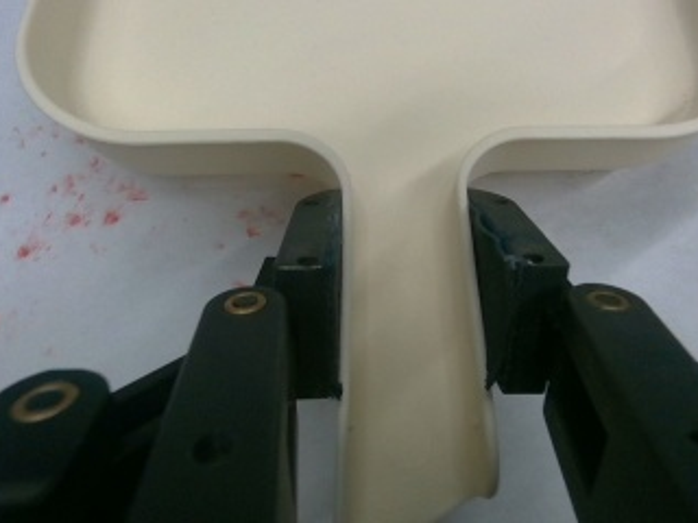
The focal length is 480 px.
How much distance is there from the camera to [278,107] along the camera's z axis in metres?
0.120

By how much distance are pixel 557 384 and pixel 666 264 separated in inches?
2.93

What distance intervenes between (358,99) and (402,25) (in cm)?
2.6

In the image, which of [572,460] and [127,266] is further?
[127,266]

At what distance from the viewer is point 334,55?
12.4cm

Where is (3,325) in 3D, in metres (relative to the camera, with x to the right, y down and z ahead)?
(-0.092, 0.017, 0.131)

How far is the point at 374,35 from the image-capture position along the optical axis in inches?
4.92

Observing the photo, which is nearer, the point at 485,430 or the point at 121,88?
the point at 485,430

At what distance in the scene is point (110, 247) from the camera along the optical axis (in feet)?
0.436

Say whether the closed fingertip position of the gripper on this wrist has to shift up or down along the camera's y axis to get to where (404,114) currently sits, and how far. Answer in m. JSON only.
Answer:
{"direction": "up", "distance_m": 0.032}

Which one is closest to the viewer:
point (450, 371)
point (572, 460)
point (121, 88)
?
point (572, 460)

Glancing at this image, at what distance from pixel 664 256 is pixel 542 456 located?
6.4cm

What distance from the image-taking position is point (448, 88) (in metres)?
0.118

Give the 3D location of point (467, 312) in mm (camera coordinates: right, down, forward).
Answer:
(24, 10, 94)

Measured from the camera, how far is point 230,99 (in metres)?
0.121

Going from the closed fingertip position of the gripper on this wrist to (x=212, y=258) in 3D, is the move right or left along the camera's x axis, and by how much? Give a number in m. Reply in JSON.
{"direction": "left", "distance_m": 0.048}

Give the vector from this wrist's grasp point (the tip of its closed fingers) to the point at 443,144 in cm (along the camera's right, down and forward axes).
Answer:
(1.2, -2.4, 0.6)

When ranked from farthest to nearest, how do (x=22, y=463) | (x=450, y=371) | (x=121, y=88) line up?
(x=121, y=88), (x=450, y=371), (x=22, y=463)

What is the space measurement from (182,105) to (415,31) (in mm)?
64

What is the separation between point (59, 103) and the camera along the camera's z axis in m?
0.109

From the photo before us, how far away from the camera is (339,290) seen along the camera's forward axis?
85 millimetres

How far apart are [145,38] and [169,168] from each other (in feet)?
0.146

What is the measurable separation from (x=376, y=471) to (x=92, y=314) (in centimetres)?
8.6

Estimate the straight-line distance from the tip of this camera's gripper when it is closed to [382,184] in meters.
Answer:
0.014

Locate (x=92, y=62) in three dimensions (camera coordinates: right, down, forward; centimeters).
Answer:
(-6.5, -5.1, 12.5)

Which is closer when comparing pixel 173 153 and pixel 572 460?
pixel 572 460

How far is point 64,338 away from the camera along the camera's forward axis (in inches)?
5.07
